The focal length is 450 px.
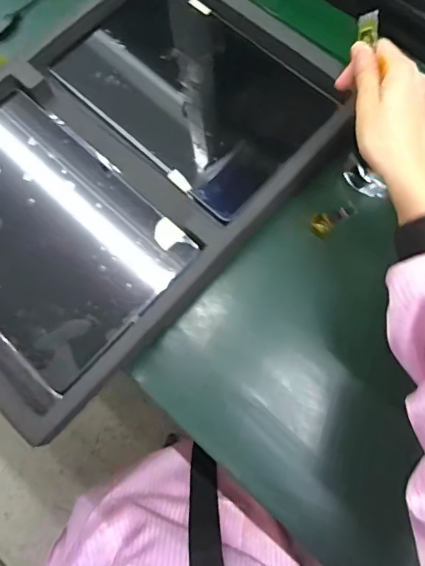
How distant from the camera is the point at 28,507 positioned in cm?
100.5

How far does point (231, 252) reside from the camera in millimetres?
388

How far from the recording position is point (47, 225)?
0.38 meters

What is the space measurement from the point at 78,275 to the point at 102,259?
0.02 m

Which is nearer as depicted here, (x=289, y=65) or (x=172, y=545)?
(x=172, y=545)

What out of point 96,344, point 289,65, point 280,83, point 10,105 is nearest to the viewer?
point 96,344

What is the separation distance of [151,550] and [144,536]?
0.62 inches

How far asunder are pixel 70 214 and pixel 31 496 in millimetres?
857

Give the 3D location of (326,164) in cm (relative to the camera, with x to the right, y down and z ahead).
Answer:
(11.0, -11.5, 42.8)

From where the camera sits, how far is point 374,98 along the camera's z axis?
11.86 inches

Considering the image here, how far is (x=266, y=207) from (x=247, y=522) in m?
0.34

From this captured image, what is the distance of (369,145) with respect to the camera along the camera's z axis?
1.005 feet

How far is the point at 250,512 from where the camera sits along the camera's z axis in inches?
20.26

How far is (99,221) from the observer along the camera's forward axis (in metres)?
0.39

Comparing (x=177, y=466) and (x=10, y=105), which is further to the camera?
(x=177, y=466)

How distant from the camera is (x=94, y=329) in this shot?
0.37 m

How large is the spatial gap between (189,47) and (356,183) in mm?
345

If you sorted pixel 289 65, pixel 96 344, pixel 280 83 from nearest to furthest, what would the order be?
pixel 96 344
pixel 289 65
pixel 280 83

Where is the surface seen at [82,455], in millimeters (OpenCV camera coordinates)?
(-284, 376, 1011)

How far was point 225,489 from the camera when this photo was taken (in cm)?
52.8

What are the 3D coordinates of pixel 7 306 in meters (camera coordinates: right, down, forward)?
(-0.168, 0.019, 0.372)

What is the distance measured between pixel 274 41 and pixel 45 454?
954 millimetres

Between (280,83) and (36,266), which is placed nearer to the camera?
(36,266)
